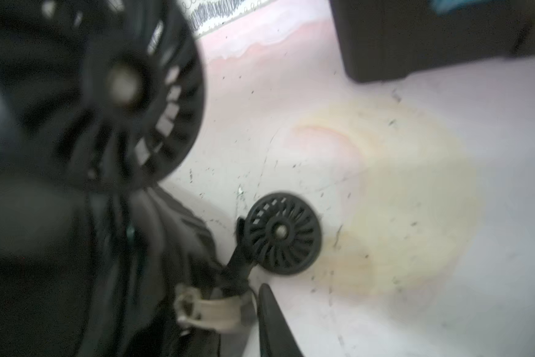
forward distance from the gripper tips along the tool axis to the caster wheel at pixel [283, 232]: 2.4 in
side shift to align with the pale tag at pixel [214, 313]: Left by 0.4 in
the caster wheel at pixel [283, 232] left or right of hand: Right
